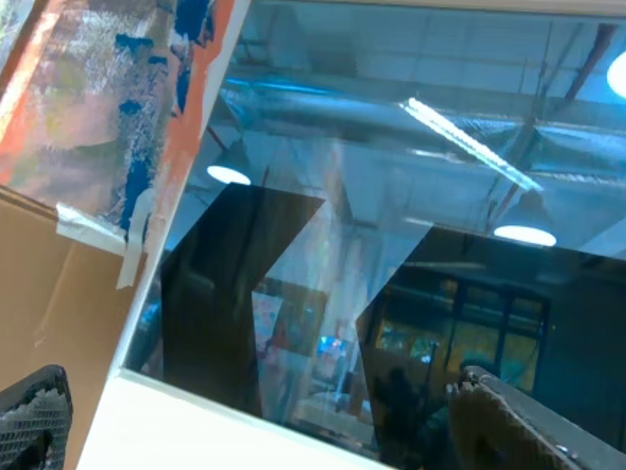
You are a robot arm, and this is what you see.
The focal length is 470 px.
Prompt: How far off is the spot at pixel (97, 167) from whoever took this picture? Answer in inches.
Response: 27.9 inches

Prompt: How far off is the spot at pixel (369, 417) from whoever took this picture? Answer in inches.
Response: 31.9 inches

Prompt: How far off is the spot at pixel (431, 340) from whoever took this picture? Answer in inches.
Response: 32.4 inches

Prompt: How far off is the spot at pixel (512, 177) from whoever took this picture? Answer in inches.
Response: 34.6 inches

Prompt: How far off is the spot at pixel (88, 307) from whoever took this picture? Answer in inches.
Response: 29.6 inches

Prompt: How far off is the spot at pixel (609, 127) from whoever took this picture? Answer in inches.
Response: 34.7 inches

